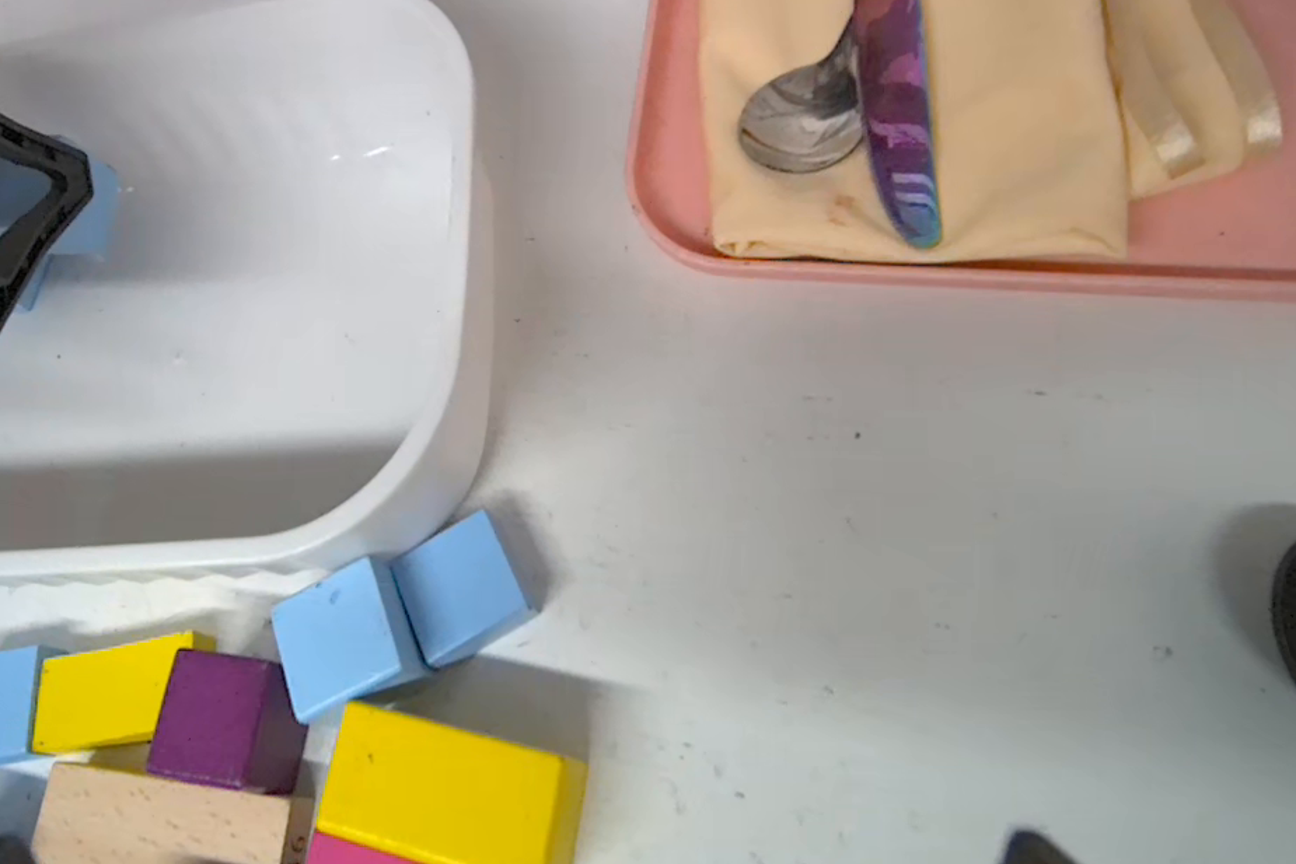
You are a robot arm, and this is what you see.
[request] The white dish seen at x=230, y=403 is how far from the camera in metres? Return JSON.
[reply] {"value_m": 0.309}
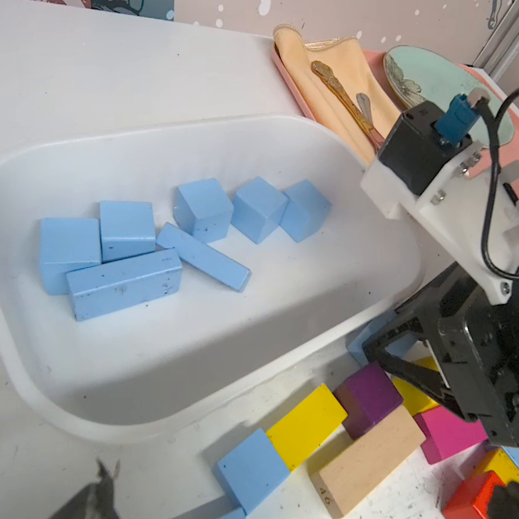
[request] The yellow block seen at x=296, y=436 is how far from the camera in metres? Return JSON.
[reply] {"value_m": 0.228}
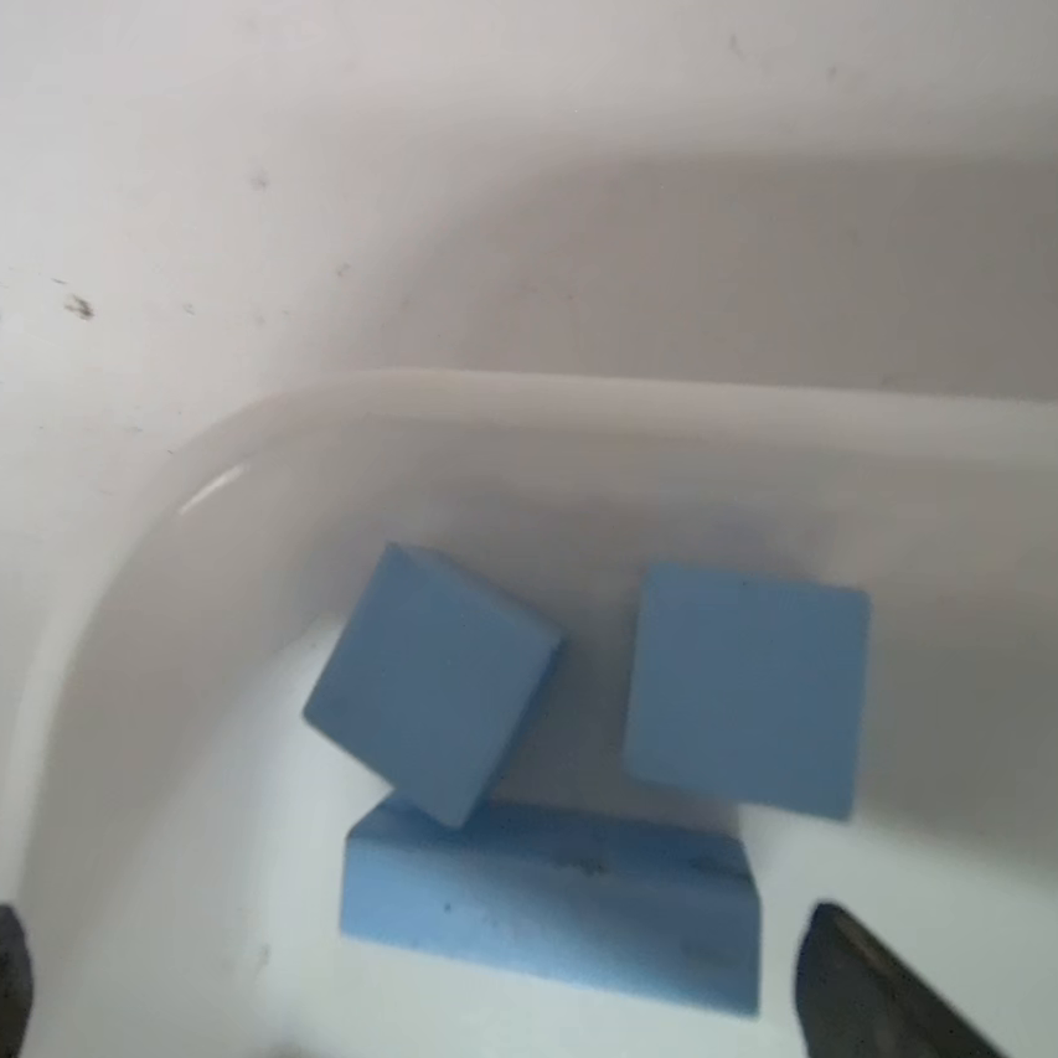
[request] The long blue building block seen at x=573, y=897 is how far from the camera in metres? Return JSON.
[reply] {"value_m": 0.119}
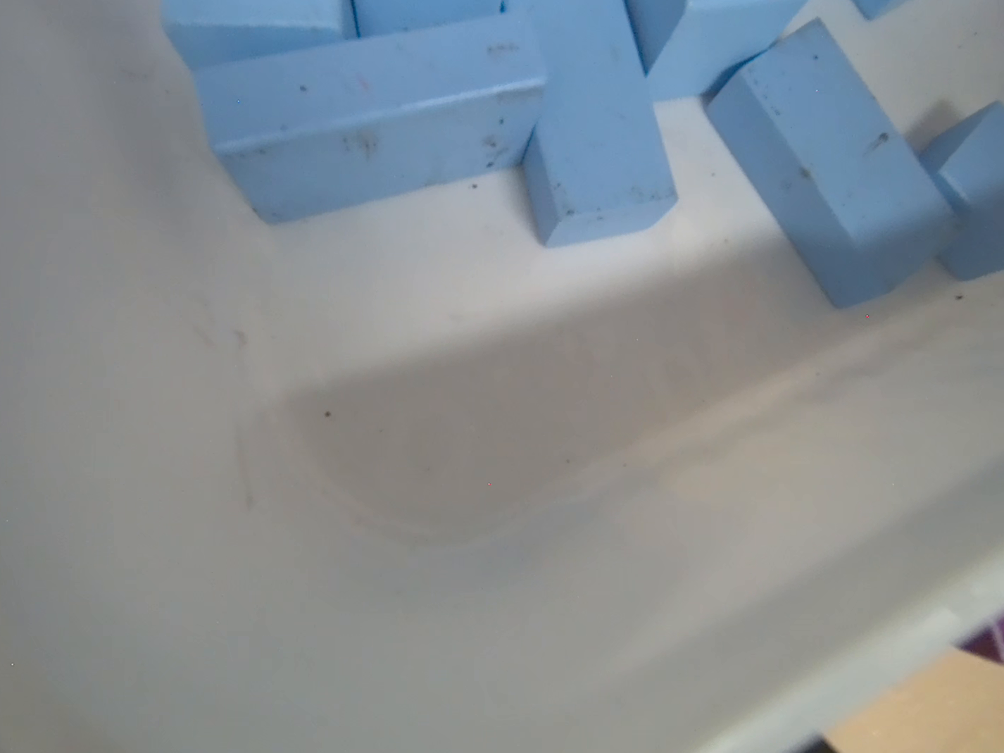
[request] The blue building block seen at x=865, y=216 is how far from the camera in metres? Return JSON.
[reply] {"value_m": 0.111}
